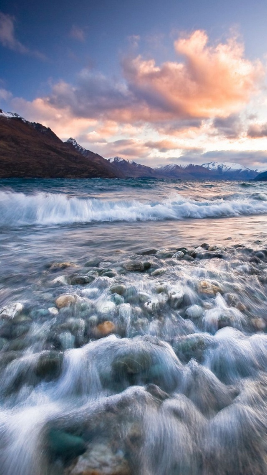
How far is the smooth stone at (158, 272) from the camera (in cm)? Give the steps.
Endpoints: (150, 274), (166, 269)
Real size ≈ 23.6 cm
Size in pixels = √((166 - 150)² + (274 - 269)²) = 17 px
Focal length ≈ 230 px
Depth = focal length × real size / size in pixels = 230 × 23.6 / 17 = 319.3 cm
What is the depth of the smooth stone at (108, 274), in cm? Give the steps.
Endpoints: (103, 272), (116, 275)
Real size ≈ 19.5 cm
Size in pixels = √((116 - 103)² + (275 - 272)²) = 13 px
Depth = focal length × real size / size in pixels = 230 × 19.5 / 13 = 345.0 cm
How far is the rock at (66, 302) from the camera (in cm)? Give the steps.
Endpoints: (55, 303), (75, 297)
Real size ≈ 23.9 cm
Size in pixels = √((75 - 55)² + (303 - 297)²) = 21 px
Depth = focal length × real size / size in pixels = 230 × 23.9 / 21 = 261.8 cm
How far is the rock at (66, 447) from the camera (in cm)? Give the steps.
Endpoints: (47, 445), (85, 445)
Real size ≈ 19.9 cm
Size in pixels = 85 - 47 = 38 px
Depth = focal length × real size / size in pixels = 230 × 19.9 / 38 = 120.4 cm
